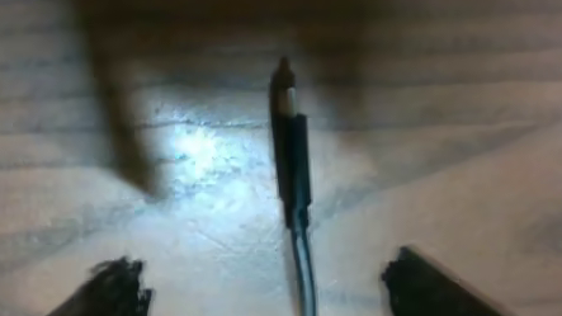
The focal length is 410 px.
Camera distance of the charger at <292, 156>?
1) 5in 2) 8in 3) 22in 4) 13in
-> 1)
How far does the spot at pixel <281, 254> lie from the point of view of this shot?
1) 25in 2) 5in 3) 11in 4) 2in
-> 2)
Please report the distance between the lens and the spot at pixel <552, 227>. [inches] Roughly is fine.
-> 6in
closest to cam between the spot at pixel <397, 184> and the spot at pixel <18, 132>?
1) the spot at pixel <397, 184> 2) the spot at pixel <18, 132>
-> 2)
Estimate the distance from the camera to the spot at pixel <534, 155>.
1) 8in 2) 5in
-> 2)
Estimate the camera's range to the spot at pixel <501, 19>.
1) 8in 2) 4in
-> 2)
